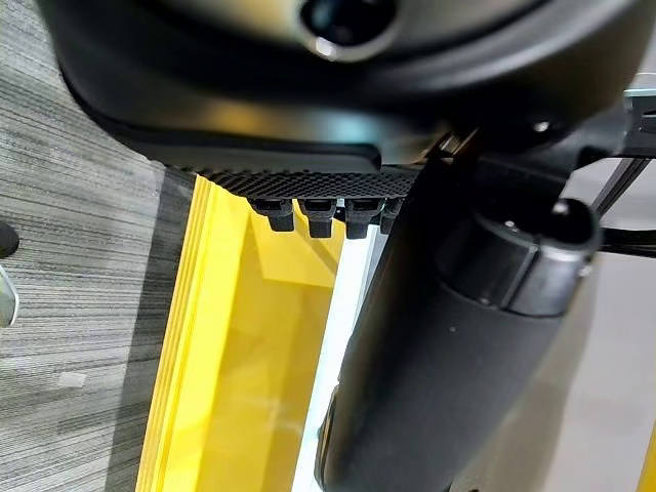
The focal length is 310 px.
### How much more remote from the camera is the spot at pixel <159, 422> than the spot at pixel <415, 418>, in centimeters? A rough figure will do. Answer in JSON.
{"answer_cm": 44}

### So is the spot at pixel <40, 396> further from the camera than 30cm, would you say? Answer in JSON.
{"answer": true}

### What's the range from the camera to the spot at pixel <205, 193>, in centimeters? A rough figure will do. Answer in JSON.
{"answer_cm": 52}

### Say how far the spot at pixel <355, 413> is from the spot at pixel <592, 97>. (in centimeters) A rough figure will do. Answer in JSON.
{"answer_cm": 8}

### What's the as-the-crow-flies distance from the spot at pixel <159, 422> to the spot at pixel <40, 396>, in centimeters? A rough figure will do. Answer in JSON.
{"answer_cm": 23}

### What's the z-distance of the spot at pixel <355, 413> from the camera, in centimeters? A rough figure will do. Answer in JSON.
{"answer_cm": 8}

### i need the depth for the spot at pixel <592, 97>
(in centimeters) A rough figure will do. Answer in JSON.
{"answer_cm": 5}

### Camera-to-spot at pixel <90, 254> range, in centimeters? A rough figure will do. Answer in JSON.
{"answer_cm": 56}

